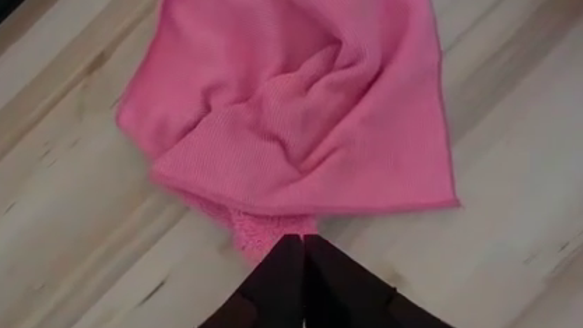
(1) How far back from the lens is the spot at pixel (x=492, y=95)?
Solution: around 12.5 inches
(2) Distance from camera: which is greater, the spot at pixel (x=256, y=288) or the spot at pixel (x=65, y=325)?
Solution: the spot at pixel (x=65, y=325)
(3) What is the direct line distance between the pink cloth at (x=302, y=81) and the spot at pixel (x=204, y=21)?
Solution: around 2.9 inches
